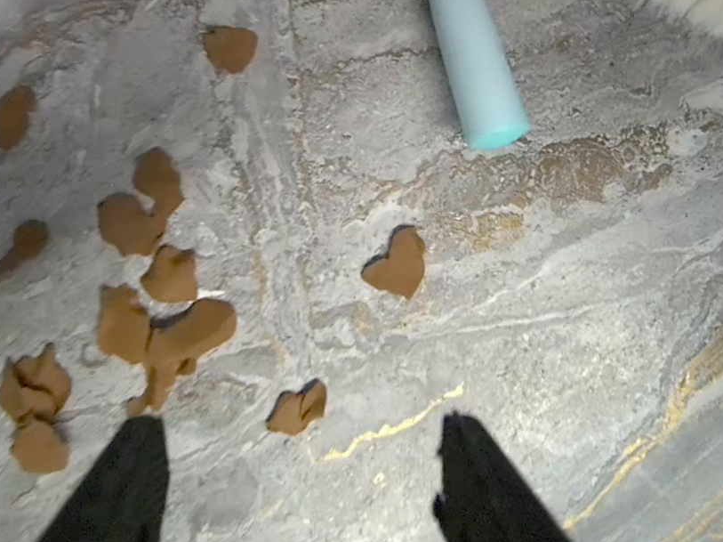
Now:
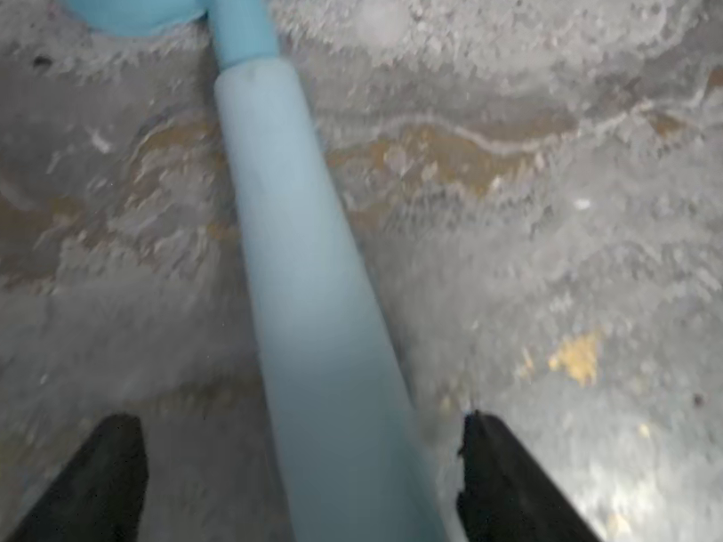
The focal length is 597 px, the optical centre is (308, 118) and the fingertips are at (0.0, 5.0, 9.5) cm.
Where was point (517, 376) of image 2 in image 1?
[535, 52]
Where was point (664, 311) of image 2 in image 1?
[600, 27]
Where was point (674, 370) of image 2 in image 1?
[602, 52]
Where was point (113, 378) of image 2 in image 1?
[354, 46]
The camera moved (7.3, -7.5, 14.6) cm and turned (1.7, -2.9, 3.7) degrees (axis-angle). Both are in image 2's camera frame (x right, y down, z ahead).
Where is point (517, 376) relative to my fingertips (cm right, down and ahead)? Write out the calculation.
Same point in image 1: (535, 52)
Lens distortion: small, but non-square pixels can throw off triangulation
Estimated depth ≈ 11.9 cm
Right of the camera ≈ 4.2 cm
Down from the camera ≈ 4.8 cm
From the fingertips = (right, down, depth) − fingertips = (4.2, 4.8, 11.9) − (0.0, 5.0, 9.5) = (4.2, -0.2, 2.4) cm
Would the fingertips close on that exact spot? no
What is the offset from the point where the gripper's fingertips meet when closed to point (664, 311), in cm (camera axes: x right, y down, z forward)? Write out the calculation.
Same point in image 1: (600, 27)
Lens distortion: small, but non-square pixels can throw off triangulation
Estimated depth ≈ 11.8 cm
Right of the camera ≈ 7.1 cm
Down from the camera ≈ 3.6 cm
From the fingertips = (right, down, depth) − fingertips = (7.1, 3.6, 11.8) − (0.0, 5.0, 9.5) = (7.1, -1.4, 2.3) cm
Would the fingertips close on that exact spot? no
